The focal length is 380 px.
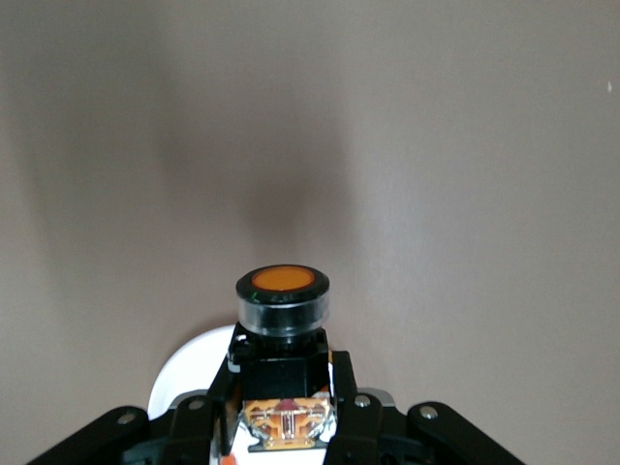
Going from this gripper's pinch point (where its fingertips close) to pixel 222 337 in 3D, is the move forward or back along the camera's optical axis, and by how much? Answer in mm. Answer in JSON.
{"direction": "forward", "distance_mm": 147}

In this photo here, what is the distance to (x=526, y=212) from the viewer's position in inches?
11.63

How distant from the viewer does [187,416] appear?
4.33 inches

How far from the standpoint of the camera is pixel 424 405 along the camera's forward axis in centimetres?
11.0

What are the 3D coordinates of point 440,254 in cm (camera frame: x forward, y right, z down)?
(30.4, 10.4, 1.6)

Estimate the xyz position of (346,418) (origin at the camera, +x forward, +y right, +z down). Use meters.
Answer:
(0.107, 0.010, 0.053)

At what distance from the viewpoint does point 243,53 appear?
0.972 ft

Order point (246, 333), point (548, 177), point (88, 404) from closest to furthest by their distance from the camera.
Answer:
1. point (246, 333)
2. point (548, 177)
3. point (88, 404)

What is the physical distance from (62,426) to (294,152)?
32.8 cm

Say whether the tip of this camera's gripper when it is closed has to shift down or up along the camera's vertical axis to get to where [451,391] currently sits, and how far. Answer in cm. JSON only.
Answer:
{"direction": "down", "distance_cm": 7.4}

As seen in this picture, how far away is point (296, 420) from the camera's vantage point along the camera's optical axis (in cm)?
14.1

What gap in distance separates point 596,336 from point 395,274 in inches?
6.71

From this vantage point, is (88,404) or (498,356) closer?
(498,356)

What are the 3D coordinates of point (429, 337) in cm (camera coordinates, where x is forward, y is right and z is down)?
(31.2, 9.8, 8.6)

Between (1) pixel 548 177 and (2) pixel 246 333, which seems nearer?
(2) pixel 246 333

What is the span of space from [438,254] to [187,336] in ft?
0.735

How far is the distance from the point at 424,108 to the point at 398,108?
0.020 meters

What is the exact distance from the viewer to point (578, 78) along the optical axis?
0.926 ft

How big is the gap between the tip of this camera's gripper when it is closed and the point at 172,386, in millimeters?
201

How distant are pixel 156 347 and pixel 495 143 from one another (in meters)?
0.330

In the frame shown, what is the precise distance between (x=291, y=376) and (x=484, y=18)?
0.968 ft

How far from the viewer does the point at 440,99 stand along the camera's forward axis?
0.953ft

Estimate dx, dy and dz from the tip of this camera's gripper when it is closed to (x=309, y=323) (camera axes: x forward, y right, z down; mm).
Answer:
(-28, 10, -28)

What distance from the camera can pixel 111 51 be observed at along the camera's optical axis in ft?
0.993

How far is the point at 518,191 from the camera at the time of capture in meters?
0.294

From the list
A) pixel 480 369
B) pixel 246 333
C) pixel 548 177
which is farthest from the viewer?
pixel 480 369

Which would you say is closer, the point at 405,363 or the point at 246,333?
the point at 246,333
